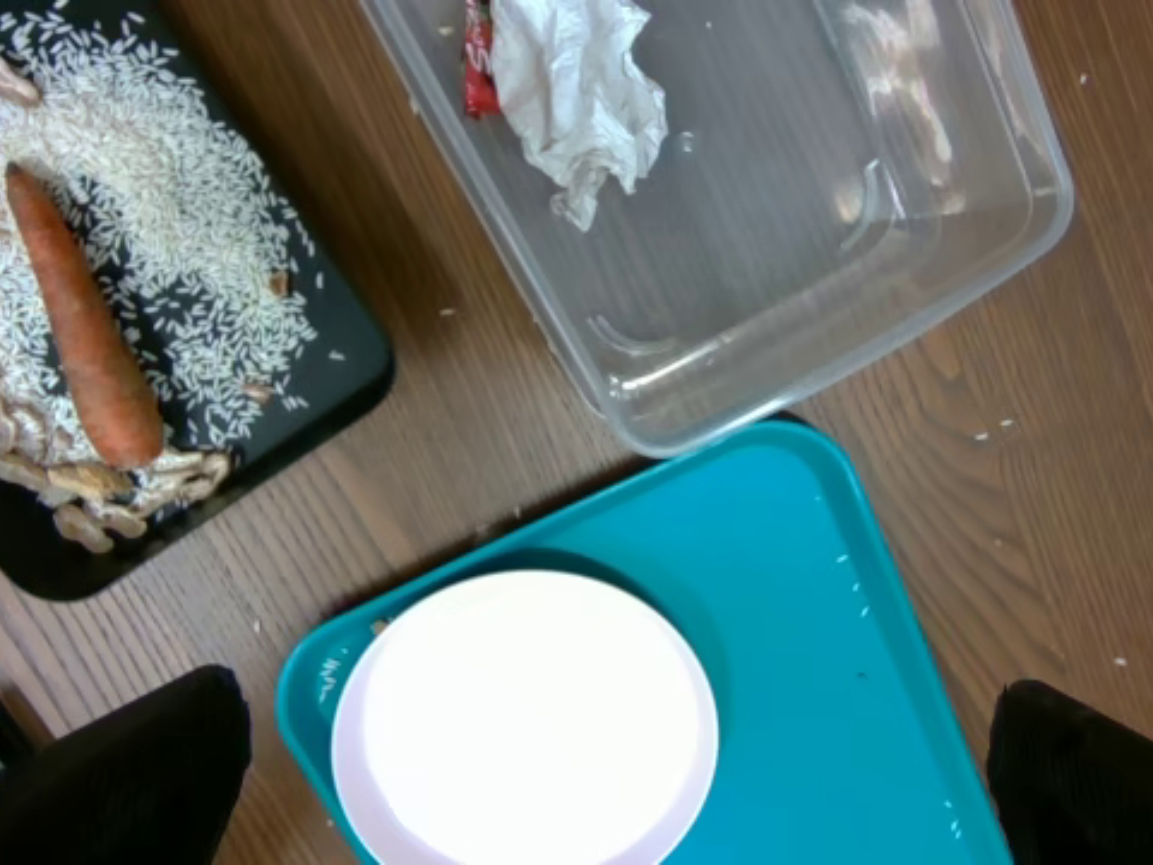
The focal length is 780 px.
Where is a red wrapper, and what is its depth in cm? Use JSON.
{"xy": [472, 61], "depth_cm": 31.0}
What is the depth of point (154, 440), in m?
0.323
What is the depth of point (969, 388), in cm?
39.6
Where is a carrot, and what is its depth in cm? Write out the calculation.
Position in the image: (116, 407)
Opposite edges: (7, 189), (145, 464)
Apparent span = sqrt((145 - 7)**2 + (464 - 189)**2) = 308 px
True span ~ 12.1 cm
Distance = focal length * true span / apparent span = 780 * 12.1 / 308 = 30.6 cm
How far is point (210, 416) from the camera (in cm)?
34.0
